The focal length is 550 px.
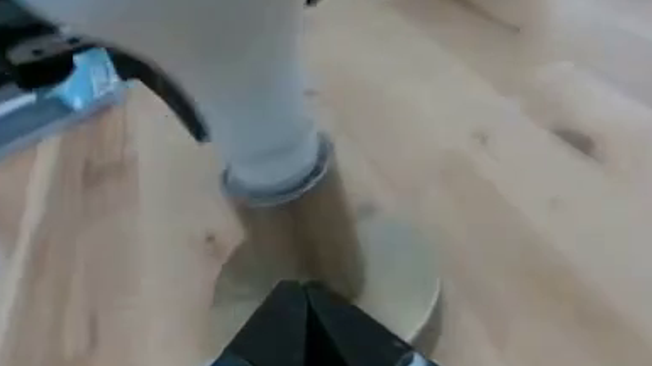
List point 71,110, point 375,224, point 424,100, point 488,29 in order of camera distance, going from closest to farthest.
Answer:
point 375,224 < point 424,100 < point 488,29 < point 71,110

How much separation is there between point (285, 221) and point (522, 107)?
18.2 cm

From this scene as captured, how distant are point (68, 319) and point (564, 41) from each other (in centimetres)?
33.0

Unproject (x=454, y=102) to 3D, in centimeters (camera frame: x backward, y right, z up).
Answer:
(-33.7, 7.3, 4.7)

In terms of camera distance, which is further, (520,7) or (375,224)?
(520,7)

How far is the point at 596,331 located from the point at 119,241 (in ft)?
0.79

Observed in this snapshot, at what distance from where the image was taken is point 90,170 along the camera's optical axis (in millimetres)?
380

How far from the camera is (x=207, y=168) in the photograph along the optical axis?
0.35m

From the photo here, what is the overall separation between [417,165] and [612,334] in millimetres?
126

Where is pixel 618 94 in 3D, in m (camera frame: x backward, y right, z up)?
(-0.308, 0.149, 0.045)

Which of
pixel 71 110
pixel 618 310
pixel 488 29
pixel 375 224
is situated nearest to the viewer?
pixel 618 310

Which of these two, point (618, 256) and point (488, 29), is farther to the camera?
point (488, 29)

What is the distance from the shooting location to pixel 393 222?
25.2 cm

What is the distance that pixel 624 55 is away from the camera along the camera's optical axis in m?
0.33

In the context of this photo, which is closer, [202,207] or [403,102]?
[202,207]

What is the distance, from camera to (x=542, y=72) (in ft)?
1.11

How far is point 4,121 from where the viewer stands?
0.48 meters

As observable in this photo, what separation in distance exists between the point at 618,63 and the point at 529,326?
186 mm

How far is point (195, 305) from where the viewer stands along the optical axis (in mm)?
257

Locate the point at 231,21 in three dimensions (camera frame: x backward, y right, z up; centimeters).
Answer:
(-13.5, -2.3, 3.9)

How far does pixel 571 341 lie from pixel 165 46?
16.8 cm

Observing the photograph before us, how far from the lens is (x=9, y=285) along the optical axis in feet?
0.99

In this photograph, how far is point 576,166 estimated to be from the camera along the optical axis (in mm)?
272
